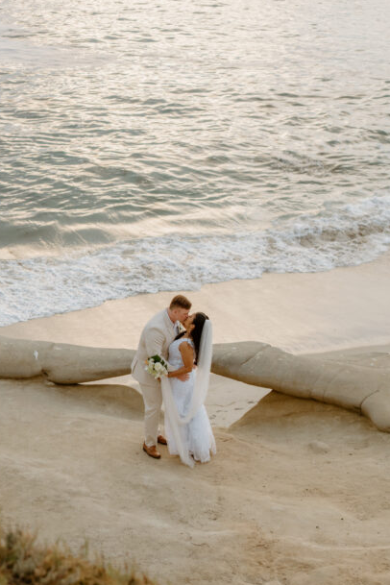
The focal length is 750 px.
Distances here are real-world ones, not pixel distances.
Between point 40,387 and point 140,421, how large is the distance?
4.24 ft

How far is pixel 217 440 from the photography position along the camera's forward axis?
7.85 metres

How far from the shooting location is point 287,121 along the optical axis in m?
23.4

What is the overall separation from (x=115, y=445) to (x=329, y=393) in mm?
2506

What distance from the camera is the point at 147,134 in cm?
2182

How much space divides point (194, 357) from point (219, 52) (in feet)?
93.9

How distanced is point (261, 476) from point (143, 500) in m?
1.35

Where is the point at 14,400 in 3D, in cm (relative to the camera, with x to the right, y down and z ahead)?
(-201, 120, 835)

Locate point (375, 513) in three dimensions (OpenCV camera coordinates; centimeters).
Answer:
(154, 189, 653)

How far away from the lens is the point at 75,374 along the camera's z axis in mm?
8680

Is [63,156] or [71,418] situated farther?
[63,156]

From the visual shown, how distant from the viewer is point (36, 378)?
886cm

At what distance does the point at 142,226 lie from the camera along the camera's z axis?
51.7 feet

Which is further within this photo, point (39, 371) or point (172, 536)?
point (39, 371)

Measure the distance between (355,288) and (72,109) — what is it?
13.7 m

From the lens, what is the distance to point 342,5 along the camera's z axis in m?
48.6

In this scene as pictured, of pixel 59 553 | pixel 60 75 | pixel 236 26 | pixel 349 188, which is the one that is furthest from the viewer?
pixel 236 26

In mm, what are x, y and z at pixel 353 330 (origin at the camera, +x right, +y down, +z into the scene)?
(2395, 576, 11405)

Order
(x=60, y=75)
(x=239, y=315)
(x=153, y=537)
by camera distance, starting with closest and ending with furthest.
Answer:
(x=153, y=537) → (x=239, y=315) → (x=60, y=75)

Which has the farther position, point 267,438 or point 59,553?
point 267,438

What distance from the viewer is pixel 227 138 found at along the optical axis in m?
21.6

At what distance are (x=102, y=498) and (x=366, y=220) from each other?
1125 centimetres

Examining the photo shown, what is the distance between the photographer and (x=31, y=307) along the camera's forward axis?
38.9ft
